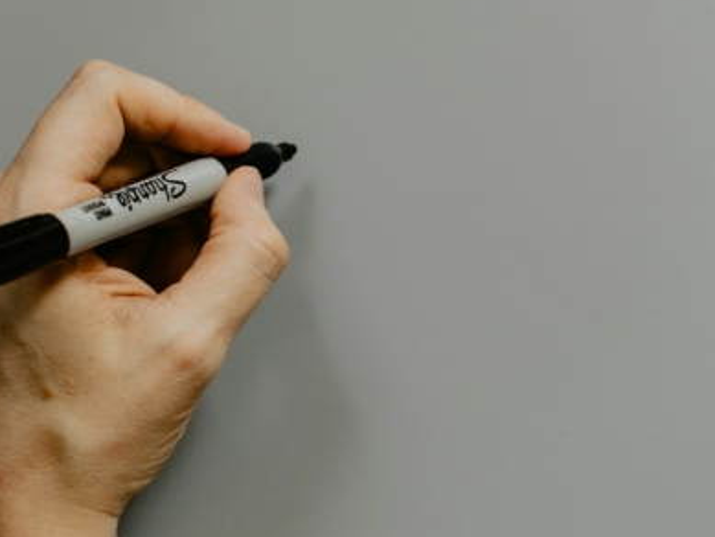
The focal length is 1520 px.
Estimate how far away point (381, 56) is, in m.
0.55
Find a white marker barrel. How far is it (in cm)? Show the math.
Position in the image: (142, 203)
Edges: (68, 232), (226, 171)
Span in pixels = √((226 - 68)² + (232 - 171)²) = 169 px
Physical span ≈ 5.6 cm
Depth = focal length × physical span / span in pixels = 1520 × 5.6 / 169 = 50.4 cm
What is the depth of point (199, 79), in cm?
55.8
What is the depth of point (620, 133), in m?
0.55
